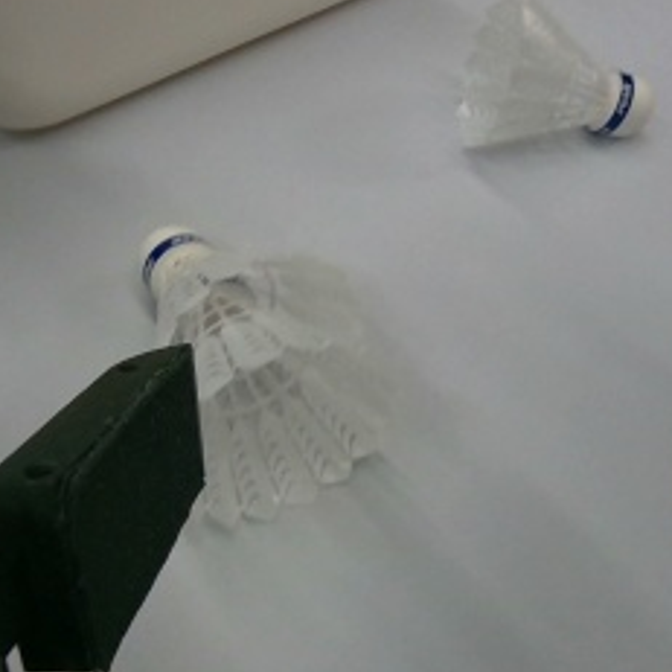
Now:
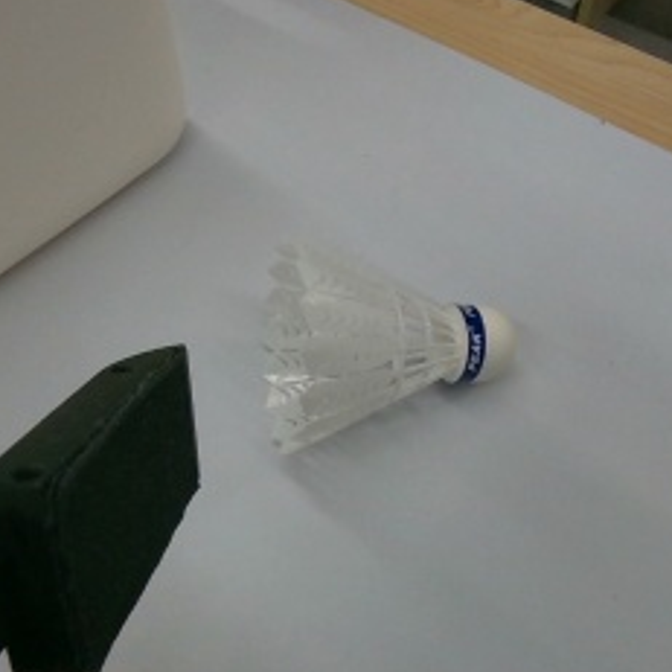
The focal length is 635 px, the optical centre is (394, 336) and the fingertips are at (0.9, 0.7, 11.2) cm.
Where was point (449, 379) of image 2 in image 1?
[594, 126]
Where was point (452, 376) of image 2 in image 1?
[602, 121]
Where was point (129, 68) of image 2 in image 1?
out of view
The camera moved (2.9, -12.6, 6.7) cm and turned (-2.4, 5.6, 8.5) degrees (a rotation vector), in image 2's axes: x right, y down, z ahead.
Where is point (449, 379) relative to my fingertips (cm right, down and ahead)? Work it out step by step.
Match in image 1: (594, 126)
Lens distortion: small
Without the rotation = (594, 126) rotated by (2.4, -5.6, -8.5) degrees = (496, 79)
Disparity in y = 79 - 379 = -300 px
Pixels from centre = 79 - 336 = -257 px
Depth = (focal length · move down - pixels from centre · move ahead) / disparity = (635 · (-12.6) - (-257) · 6.7) / (-300) = (-8001 - (-1721.9)) / (-300) = -6279.1 / (-300) = 20.9 cm
Right of the camera = (x - centre x) · depth / focal length = (449 - 394) · 20.9 / 635 = 1.8 cm
Down from the camera = (y - centre y) · depth / focal length = (379 - 336) · 20.9 / 635 = 1.4 cm
Offset = (right, down, depth) - fingertips = (1.8, 1.4, 20.9) - (0.9, 0.7, 11.2) = (0.9, 0.7, 9.7) cm
Between the fingers? no
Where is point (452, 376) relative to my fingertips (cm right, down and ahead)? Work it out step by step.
Match in image 1: (602, 121)
Lens distortion: small
Without the rotation = (602, 121) rotated by (2.4, -5.6, -8.5) degrees = (503, 73)
Disparity in y = 73 - 376 = -303 px
Pixels from centre = 73 - 336 = -263 px
Depth = (focal length · move down - pixels from centre · move ahead) / disparity = (635 · (-12.6) - (-263) · 6.7) / (-303) = (-8001 - (-1762.1)) / (-303) = -6238.9 / (-303) = 20.6 cm
Right of the camera = (x - centre x) · depth / focal length = (452 - 394) · 20.6 / 635 = 1.9 cm
Down from the camera = (y - centre y) · depth / focal length = (376 - 336) · 20.6 / 635 = 1.3 cm
Offset = (right, down, depth) - fingertips = (1.9, 1.3, 20.6) - (0.9, 0.7, 11.2) = (1.0, 0.6, 9.4) cm
Between the fingers? no
